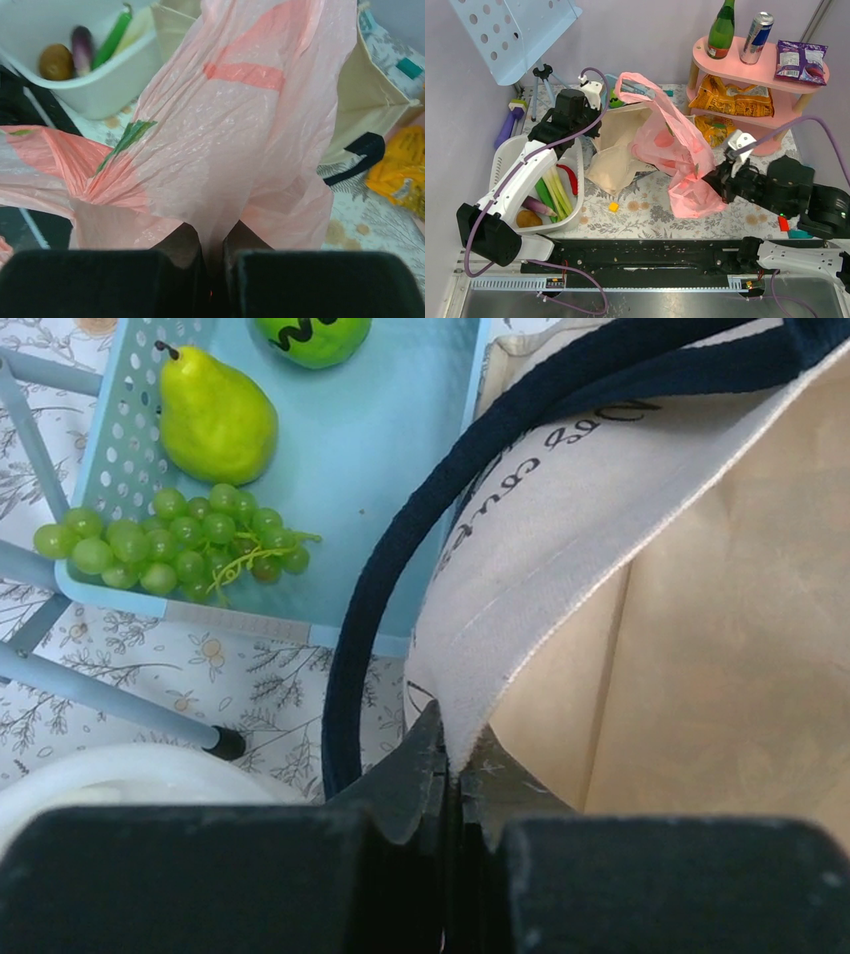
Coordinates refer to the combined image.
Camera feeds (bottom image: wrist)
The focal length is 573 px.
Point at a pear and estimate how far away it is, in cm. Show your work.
Location: (216, 418)
Edge pixels: (217, 359), (221, 481)
Size in the image = √((221 - 217)² + (481 - 359)²) = 122 px
Actual size ≈ 7.1 cm
Distance from the camera = focal length × actual size / size in the image = 573 × 7.1 / 122 = 33.3 cm
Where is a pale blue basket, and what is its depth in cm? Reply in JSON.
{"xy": [401, 477], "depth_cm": 39.8}
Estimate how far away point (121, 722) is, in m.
0.38
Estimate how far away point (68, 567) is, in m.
0.30
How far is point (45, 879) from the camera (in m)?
0.03
